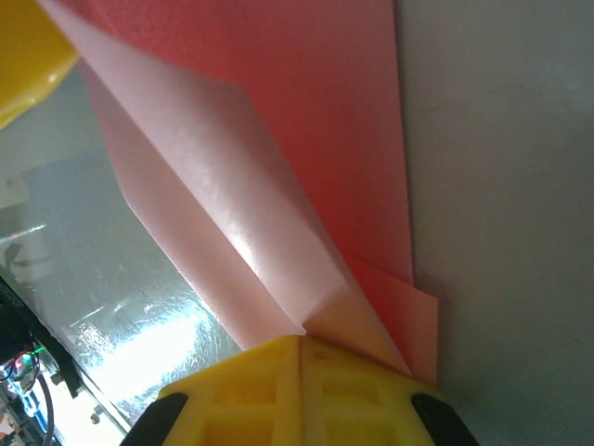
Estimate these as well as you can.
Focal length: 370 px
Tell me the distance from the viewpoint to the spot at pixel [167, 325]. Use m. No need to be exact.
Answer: Around 0.15 metres.
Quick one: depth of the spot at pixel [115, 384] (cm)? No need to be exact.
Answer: Around 25 centimetres.
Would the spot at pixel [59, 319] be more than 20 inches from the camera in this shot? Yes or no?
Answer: No.
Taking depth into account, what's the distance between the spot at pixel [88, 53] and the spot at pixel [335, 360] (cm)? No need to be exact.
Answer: Around 10 centimetres.
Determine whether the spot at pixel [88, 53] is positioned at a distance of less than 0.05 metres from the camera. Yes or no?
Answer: No.
